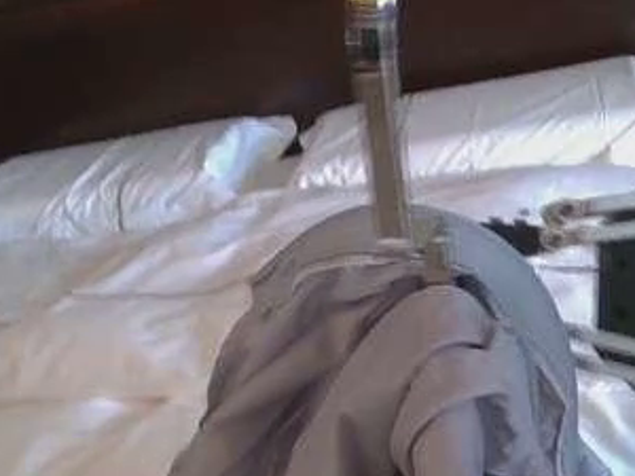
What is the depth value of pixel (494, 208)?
About 1.11 m.
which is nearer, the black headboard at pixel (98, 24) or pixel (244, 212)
Pixel (244, 212).
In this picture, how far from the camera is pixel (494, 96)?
About 1.61 m.
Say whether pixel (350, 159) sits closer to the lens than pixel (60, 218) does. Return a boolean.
True
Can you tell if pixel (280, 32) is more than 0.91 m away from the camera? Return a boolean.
True
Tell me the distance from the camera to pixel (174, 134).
About 1.94 m.
